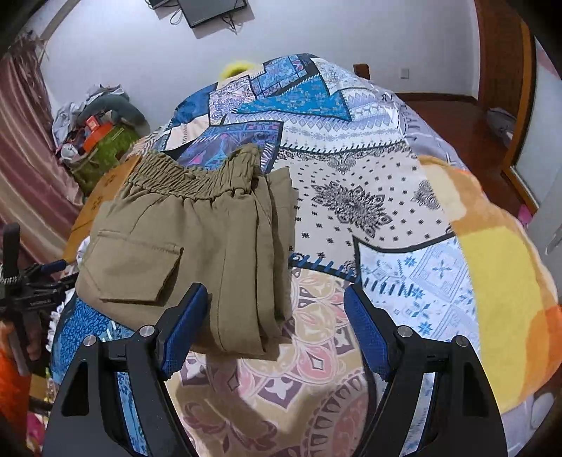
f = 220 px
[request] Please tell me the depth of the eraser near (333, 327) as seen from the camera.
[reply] Not in this picture.
[request] From the camera, how far is the flap pocket near (137, 267)?
[reply] 5.2 in.
